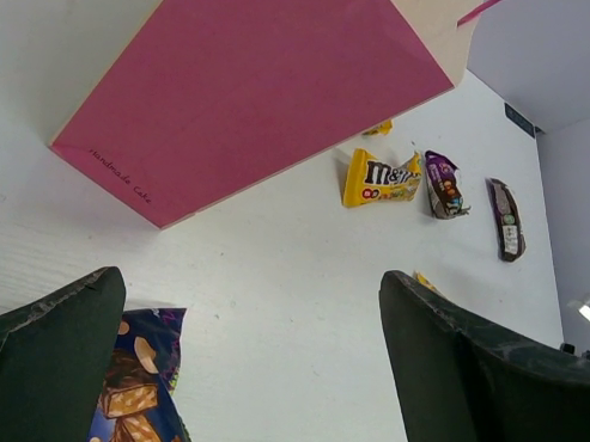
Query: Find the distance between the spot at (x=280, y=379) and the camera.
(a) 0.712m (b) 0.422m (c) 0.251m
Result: b
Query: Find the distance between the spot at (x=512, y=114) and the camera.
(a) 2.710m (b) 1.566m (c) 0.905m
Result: c
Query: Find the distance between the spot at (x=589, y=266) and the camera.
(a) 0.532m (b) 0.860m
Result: b
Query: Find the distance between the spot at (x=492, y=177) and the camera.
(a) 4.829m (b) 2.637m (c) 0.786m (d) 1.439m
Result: c
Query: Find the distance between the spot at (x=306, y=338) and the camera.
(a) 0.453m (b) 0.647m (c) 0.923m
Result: a
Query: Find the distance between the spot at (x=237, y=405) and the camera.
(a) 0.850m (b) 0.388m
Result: b
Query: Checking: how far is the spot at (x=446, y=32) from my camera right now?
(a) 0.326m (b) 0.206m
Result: b
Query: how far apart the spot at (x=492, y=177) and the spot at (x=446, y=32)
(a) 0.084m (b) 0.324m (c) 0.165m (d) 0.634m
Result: d
